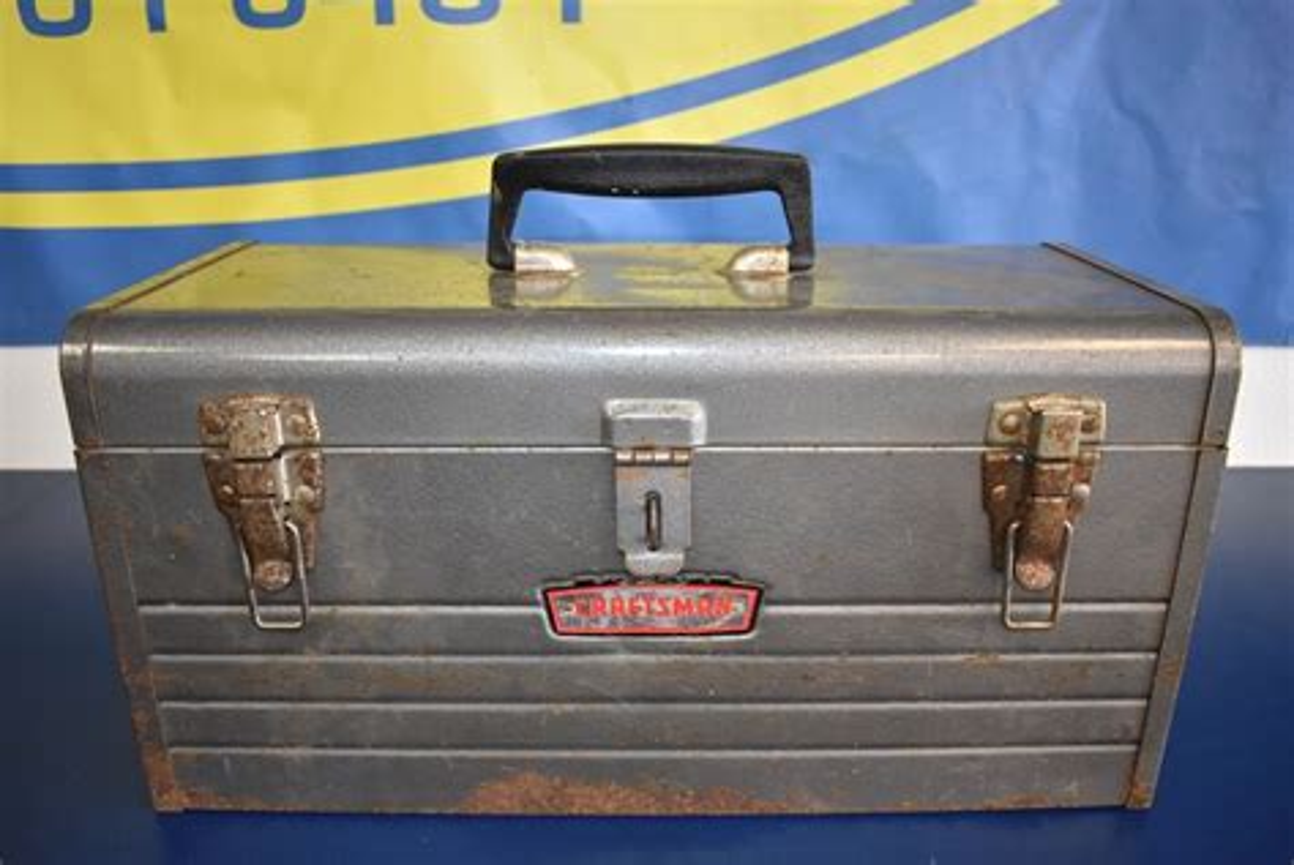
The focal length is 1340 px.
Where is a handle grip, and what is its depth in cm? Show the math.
Location: (651, 184)
Edge pixels: (492, 184), (806, 184)
Size in the image = 806 - 492 = 314 px
Physical size ~ 14.0 cm
Distance = focal length * physical size / size in the image = 1340 * 14.0 / 314 = 59.7 cm
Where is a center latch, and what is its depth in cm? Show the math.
Location: (653, 478)
Edge pixels: (653, 399), (653, 574)
Size in the image = 574 - 399 = 175 px
Physical size ~ 7.1 cm
Distance = focal length * physical size / size in the image = 1340 * 7.1 / 175 = 54.4 cm
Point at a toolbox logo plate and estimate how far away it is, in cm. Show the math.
Location: (653, 607)
Edge pixels: (544, 607), (757, 607)
Size in the image = 757 - 544 = 213 px
Physical size ~ 9.0 cm
Distance = focal length * physical size / size in the image = 1340 * 9.0 / 213 = 56.6 cm
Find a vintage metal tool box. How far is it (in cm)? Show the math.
Location: (653, 517)
Edge pixels: (88, 508), (1210, 517)
Size in the image = sqrt((1210 - 88)**2 + (517 - 508)**2) = 1122 px
Physical size ~ 46.8 cm
Distance = focal length * physical size / size in the image = 1340 * 46.8 / 1122 = 55.9 cm
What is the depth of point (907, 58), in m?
0.813
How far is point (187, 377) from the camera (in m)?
0.530
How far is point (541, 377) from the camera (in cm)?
53.0
